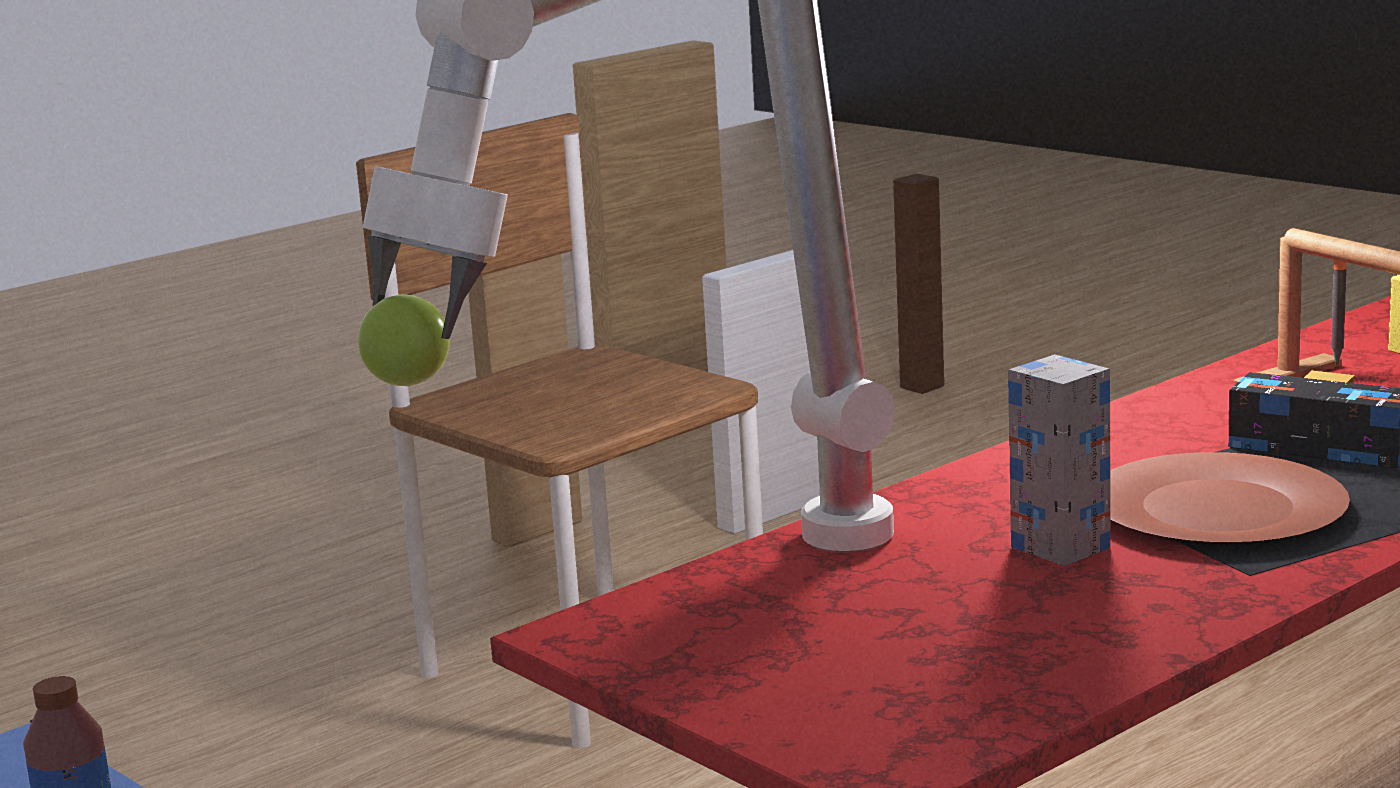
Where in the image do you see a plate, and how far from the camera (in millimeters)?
[1224,497], 2352 millimeters

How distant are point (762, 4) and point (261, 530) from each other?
2380mm

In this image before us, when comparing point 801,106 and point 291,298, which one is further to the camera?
point 291,298

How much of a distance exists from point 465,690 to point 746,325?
0.892 metres

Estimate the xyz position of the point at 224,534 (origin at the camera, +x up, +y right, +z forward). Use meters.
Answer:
(-0.270, -0.914, 4.205)

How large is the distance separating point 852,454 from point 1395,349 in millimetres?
723

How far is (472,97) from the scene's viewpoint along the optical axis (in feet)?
6.279

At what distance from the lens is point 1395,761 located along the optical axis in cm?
307.1

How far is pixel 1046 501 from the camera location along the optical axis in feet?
7.244

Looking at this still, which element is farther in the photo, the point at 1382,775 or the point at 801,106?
the point at 1382,775

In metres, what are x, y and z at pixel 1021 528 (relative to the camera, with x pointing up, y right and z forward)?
(-0.138, 0.330, 2.247)

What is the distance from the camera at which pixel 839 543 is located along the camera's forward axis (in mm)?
2273

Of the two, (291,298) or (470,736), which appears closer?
(470,736)

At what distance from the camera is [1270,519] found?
89.92 inches

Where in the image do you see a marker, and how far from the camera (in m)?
(1338,309), 2.649 m

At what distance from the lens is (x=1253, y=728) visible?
319.1cm

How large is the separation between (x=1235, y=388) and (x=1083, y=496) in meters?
0.380

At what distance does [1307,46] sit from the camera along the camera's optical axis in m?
6.341

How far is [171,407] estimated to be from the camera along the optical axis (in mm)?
5007
